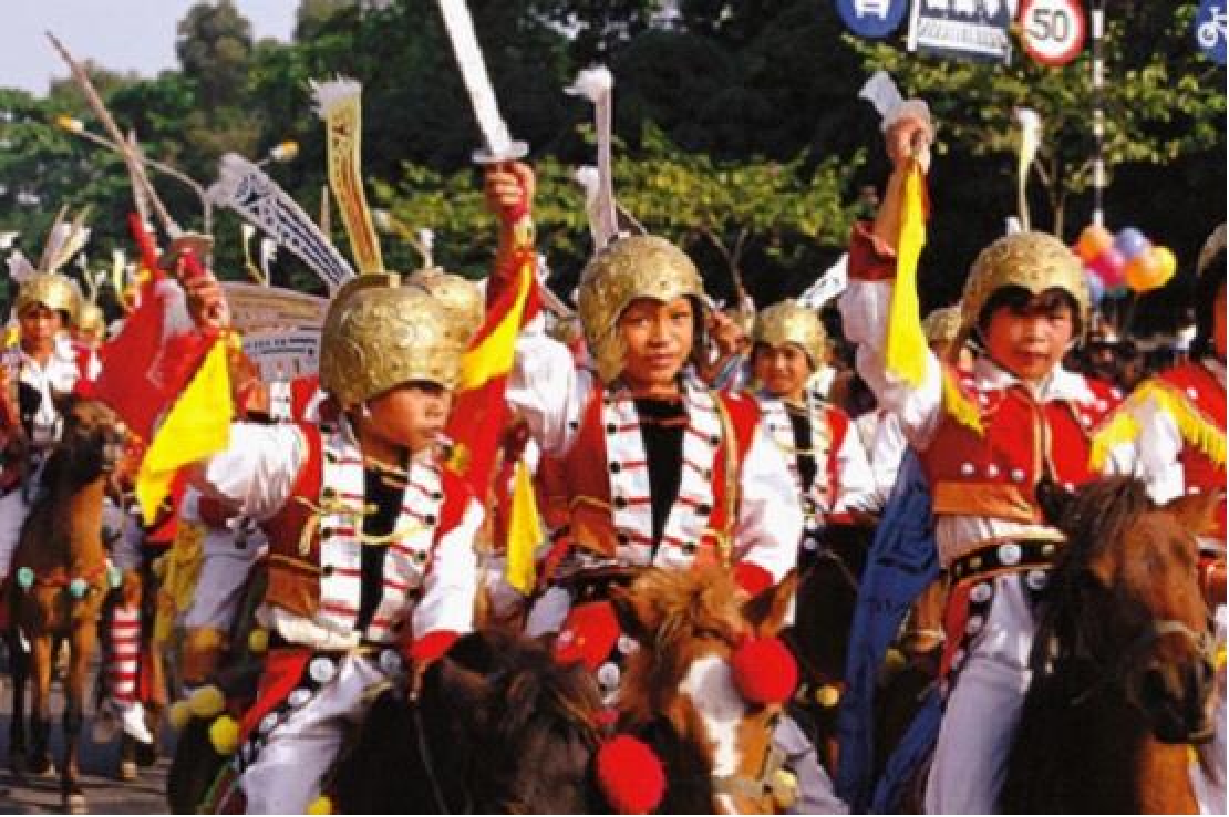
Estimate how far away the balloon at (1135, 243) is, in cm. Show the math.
Edge pixels: (1120, 254), (1145, 235)
True size ≈ 28.3 cm
Size in the image = sqrt((1145 - 1120)^2 + (254 - 235)^2) = 31 px
Focal length ≈ 2560 px
Distance = focal length * true size / size in the image = 2560 * 28.3 / 31 = 2337.0 cm
